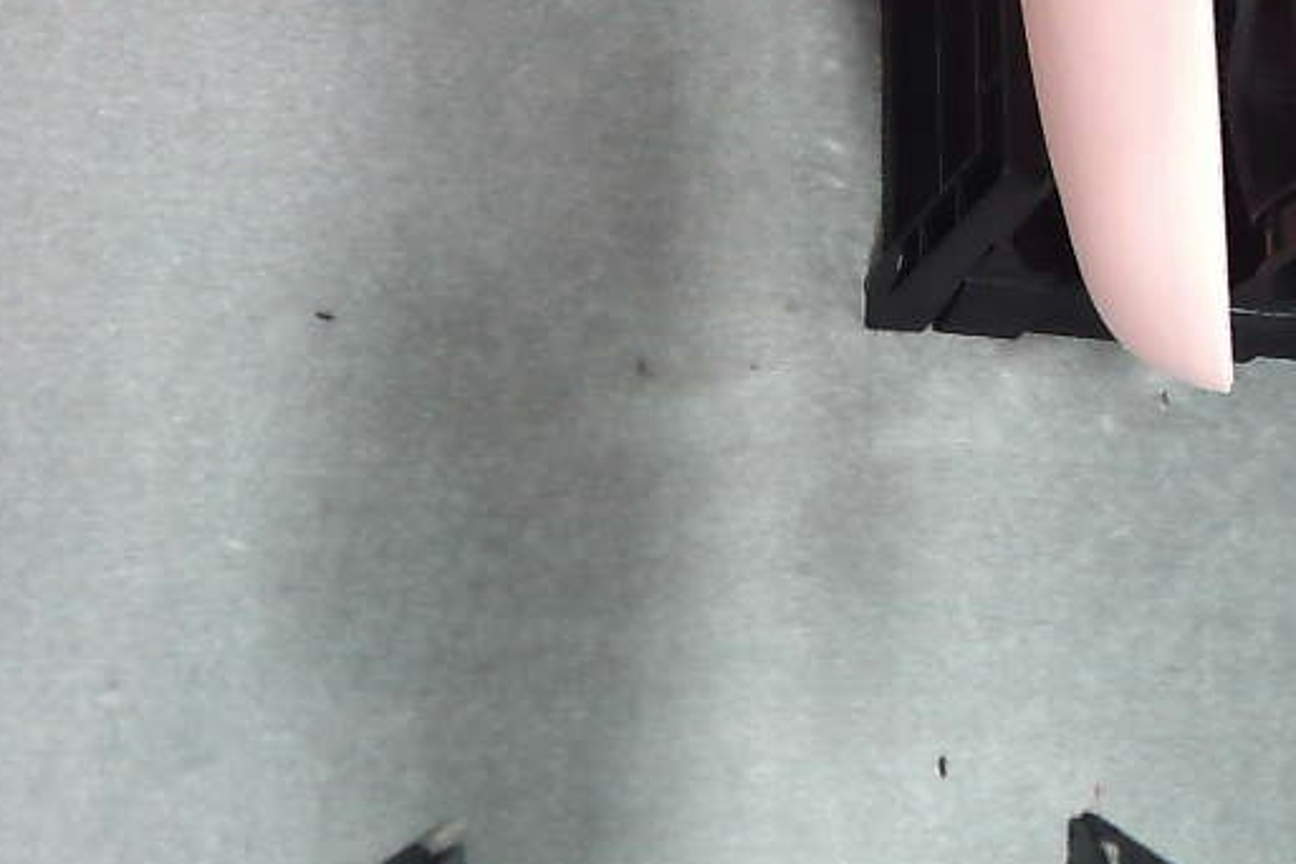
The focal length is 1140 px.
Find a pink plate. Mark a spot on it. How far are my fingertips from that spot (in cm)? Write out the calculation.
Where the fingertips would meet: pixel (778, 855), depth: about 12.3 cm
Pink plate: pixel (1125, 150), depth: about 19.0 cm
Ahead = object depth - fingertip depth = 19.0 - 12.3 = 6.7 cm
Right of the fingertips: about 5.8 cm
Down from the fingertips: about -10.0 cm
Distance = sqrt(ahead^2 + right^2 + down^2) = sqrt(6.7^2 + 5.8^2 + (-10.0)^2) = 13.4 cm
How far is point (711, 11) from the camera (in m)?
0.31
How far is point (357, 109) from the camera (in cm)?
27.7
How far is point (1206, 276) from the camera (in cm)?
19.9
